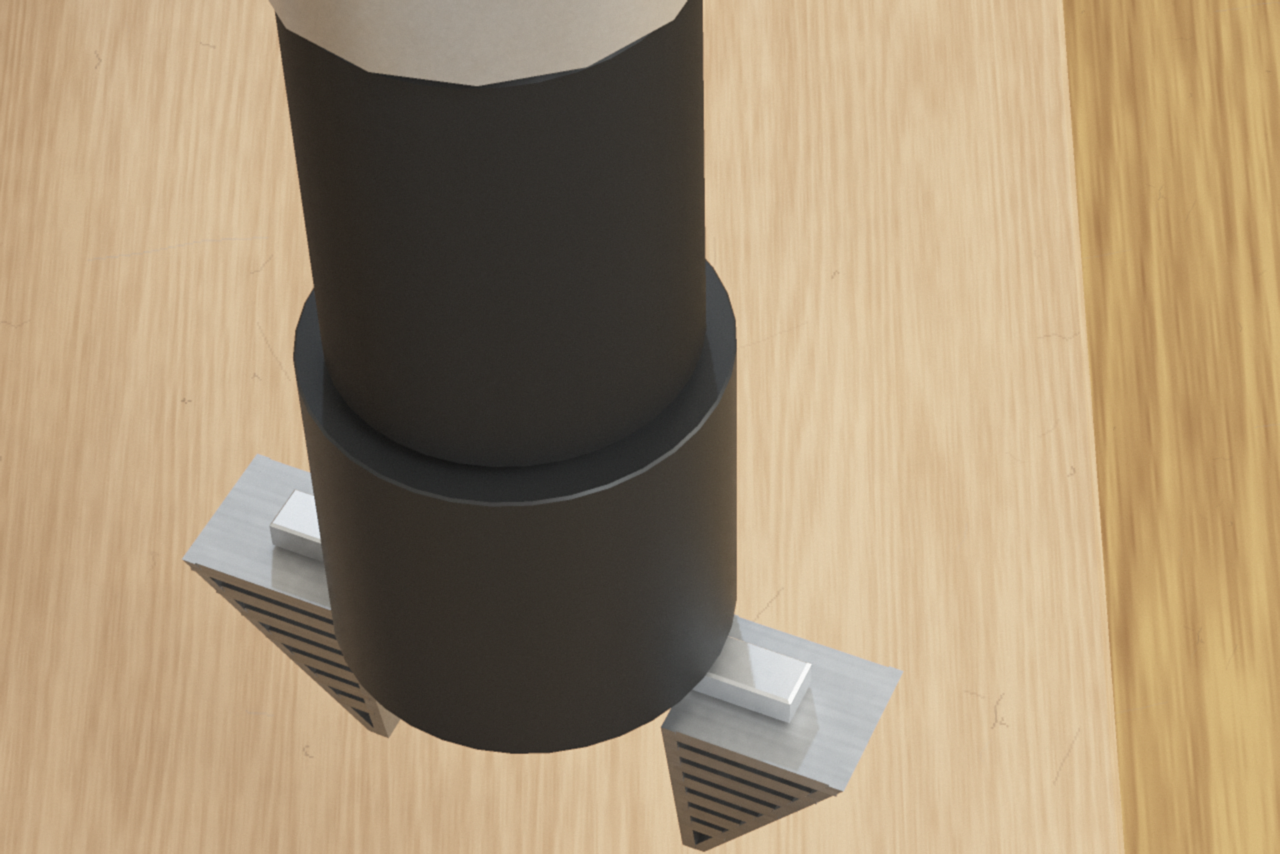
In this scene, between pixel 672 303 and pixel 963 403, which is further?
pixel 963 403

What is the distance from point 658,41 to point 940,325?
383 millimetres

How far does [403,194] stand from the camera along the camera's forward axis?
416mm

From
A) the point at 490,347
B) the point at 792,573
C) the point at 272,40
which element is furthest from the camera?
the point at 272,40

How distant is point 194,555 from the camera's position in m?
0.54

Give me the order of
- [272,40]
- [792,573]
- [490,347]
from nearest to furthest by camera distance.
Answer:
[490,347], [792,573], [272,40]

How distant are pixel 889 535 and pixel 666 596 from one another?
282mm

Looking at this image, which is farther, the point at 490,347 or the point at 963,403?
the point at 963,403

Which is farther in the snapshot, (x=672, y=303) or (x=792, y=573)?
(x=792, y=573)

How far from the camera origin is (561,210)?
0.42 metres

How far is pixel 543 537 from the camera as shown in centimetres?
45.8

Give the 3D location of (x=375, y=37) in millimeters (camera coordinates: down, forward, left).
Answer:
(-49, 393, 33)

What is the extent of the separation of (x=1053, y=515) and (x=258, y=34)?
0.800 feet

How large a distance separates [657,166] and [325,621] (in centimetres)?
13.9

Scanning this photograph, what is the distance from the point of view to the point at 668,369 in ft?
1.49

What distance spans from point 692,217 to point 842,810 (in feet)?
1.02

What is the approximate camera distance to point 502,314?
16.93 inches

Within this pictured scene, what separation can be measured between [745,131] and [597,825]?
194mm

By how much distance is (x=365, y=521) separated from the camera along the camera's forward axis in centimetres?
46.8

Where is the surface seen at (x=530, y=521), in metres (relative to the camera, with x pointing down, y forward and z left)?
(0.014, 0.455, 0.016)

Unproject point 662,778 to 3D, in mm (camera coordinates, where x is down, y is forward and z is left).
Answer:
(82, 728, -5)

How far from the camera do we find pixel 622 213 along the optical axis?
0.42m

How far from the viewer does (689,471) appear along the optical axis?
0.47 meters
